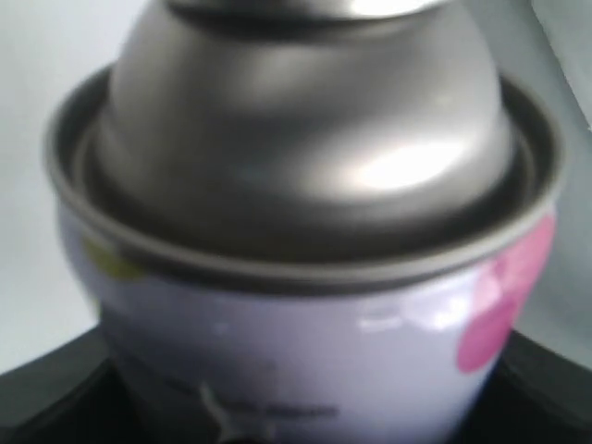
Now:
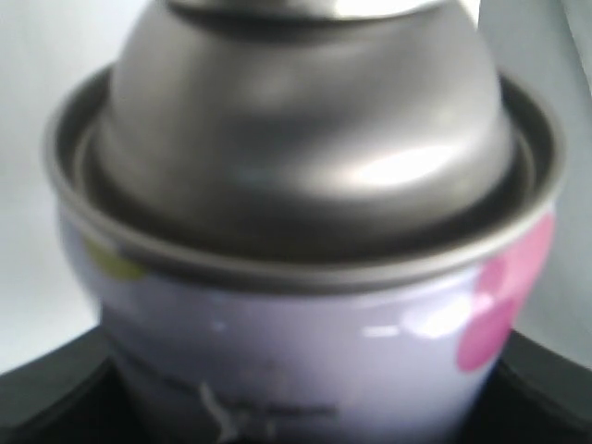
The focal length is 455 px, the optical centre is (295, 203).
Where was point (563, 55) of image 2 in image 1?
[536, 42]
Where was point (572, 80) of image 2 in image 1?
[547, 65]
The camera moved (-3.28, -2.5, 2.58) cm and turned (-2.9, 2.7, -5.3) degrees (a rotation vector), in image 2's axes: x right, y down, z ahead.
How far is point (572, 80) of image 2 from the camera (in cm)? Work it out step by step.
Match in image 1: (547, 65)
Lens distortion: small
With the camera's turn undone = (547, 65) rotated by (2.9, -2.7, 5.3) degrees = (536, 66)
Disparity in x = 536 - 572 = -36 px
Pixels from centre = 536 - 295 = 241 px
Depth = (focal length · move right - pixels from centre · move ahead) / disparity = (455 · (-3.28) - 241 · 2.58) / (-36) = (-1492.4 - 621.78) / (-36) = -2114.18 / (-36) = 58.7 cm
